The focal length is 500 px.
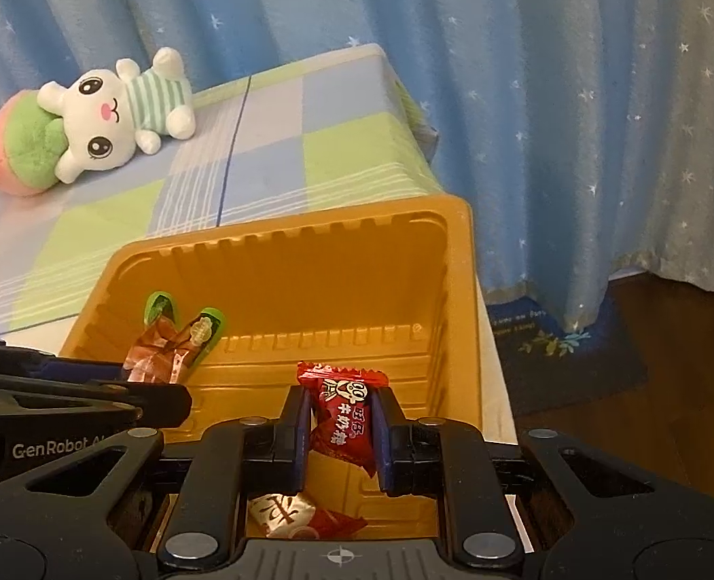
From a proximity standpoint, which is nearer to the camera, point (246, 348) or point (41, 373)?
point (41, 373)

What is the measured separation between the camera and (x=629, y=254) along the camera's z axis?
1122 millimetres

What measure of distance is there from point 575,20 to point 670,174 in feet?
1.698

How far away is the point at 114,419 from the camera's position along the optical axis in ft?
0.460

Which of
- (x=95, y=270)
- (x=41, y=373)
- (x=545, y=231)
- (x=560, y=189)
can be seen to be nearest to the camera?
(x=41, y=373)

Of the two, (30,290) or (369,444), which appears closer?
(369,444)

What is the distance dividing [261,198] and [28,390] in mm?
299

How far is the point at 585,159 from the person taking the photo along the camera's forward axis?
0.772 meters

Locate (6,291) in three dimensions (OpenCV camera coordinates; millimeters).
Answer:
(-354, 3, 429)

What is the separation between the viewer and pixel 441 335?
212mm

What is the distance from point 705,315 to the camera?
1.034 m

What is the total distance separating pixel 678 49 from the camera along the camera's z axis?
0.743 meters

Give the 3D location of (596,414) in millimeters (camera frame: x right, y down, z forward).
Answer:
(500, 261, 961)

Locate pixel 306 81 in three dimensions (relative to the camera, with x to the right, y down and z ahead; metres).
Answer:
(-0.059, -0.248, 0.571)

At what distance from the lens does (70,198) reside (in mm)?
528

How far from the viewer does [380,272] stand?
267mm

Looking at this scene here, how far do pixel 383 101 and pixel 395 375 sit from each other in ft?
1.048

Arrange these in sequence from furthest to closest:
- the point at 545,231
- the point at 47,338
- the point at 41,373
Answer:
the point at 545,231
the point at 47,338
the point at 41,373

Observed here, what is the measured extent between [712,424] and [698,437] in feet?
0.161

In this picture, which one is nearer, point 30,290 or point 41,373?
point 41,373

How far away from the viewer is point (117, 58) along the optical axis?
0.630m

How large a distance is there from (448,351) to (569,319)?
3.218 feet

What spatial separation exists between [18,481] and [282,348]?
0.230 m
